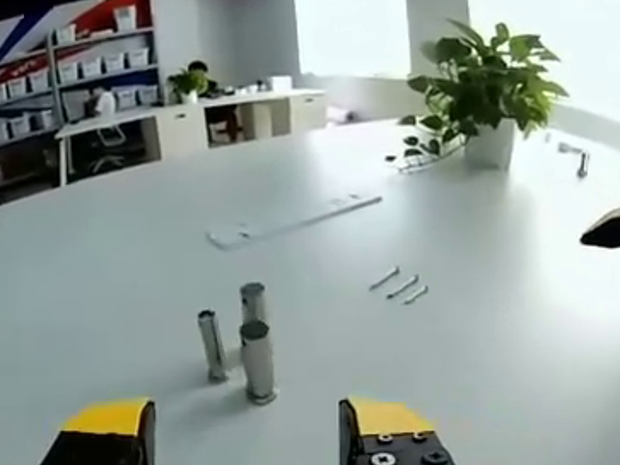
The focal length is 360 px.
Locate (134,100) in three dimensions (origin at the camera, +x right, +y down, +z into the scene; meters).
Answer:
(-2.377, -1.894, 4.379)

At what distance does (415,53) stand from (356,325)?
2.973 meters

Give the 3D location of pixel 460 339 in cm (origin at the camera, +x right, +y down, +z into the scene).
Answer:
(14.1, 9.4, 30.2)

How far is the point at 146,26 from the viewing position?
420.8 cm

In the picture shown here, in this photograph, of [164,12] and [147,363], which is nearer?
[147,363]

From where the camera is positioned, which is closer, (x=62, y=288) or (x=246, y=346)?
(x=246, y=346)

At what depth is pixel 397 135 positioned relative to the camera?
3.725ft

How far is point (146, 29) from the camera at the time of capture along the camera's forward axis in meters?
4.149

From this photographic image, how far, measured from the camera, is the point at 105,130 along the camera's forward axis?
3711 millimetres

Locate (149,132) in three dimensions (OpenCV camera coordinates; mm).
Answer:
(-1345, -877, 2799)

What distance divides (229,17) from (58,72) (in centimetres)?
271.1

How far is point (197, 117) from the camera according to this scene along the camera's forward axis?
2.698 metres

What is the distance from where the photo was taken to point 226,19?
15.867 ft

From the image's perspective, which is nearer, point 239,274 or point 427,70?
point 239,274

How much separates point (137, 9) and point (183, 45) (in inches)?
36.67

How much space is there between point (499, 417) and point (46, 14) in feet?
19.441

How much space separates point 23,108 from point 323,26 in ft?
13.333

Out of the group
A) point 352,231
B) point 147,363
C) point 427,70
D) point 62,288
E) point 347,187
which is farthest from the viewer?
point 427,70

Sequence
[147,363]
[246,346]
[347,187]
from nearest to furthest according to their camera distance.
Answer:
[246,346]
[147,363]
[347,187]

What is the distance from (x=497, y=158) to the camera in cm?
79.9

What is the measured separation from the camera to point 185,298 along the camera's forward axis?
0.361 m

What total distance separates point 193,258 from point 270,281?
4.46 inches

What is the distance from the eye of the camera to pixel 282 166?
2.680 feet
